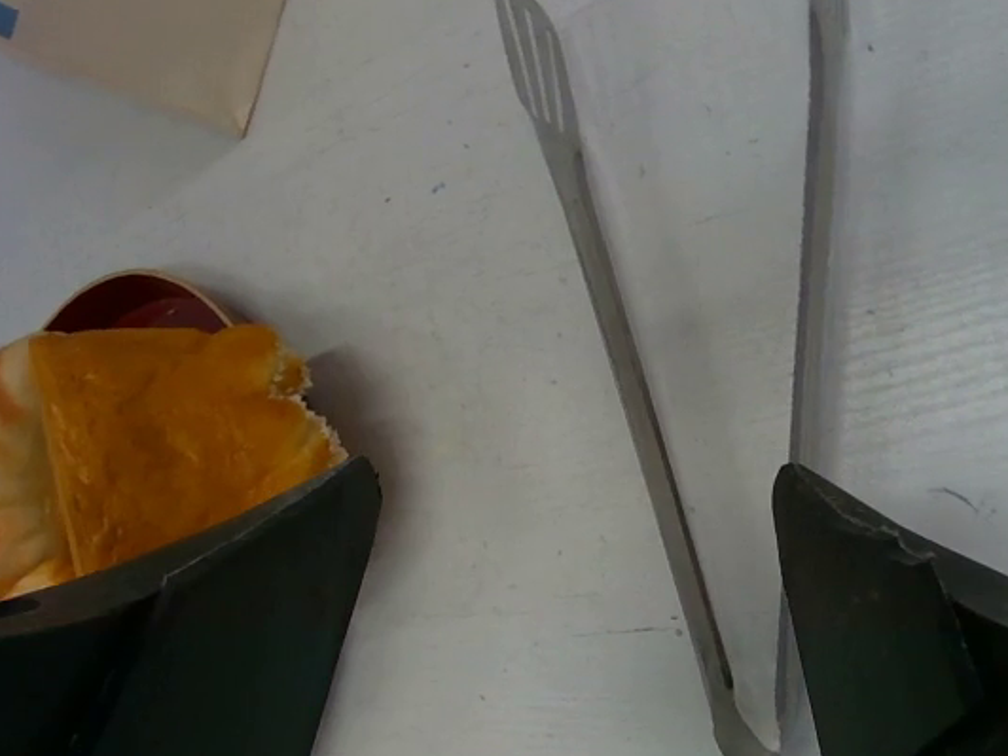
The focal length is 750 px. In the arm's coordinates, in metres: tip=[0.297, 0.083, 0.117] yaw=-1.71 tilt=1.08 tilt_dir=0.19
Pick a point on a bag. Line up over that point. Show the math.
Bag: at (163, 18)
Going straight down, the gripper lands at: (751, 480)
Error right in the picture ≈ -0.239 m
Error up in the picture ≈ 0.198 m
Picture right, in the arm's axes = (cos(yaw), sin(yaw)) = (cos(-1.71), sin(-1.71)) = (-0.139, -0.990)
Picture up, in the arm's axes = (-sin(yaw), cos(yaw)) = (0.990, -0.139)
Move = error right * picture right + error up * picture up = -0.239 * (-0.139, -0.990) + 0.198 * (0.990, -0.139) = (0.229, 0.209) m
Target = tip + move = (0.297, 0.083) + (0.229, 0.209) = (0.526, 0.292) m
Length of the move = sqrt(0.229^2 + 0.209^2) = 0.310 m
Lined up before moving (within 0.02 m)? 0.310 >= 0.02, so no
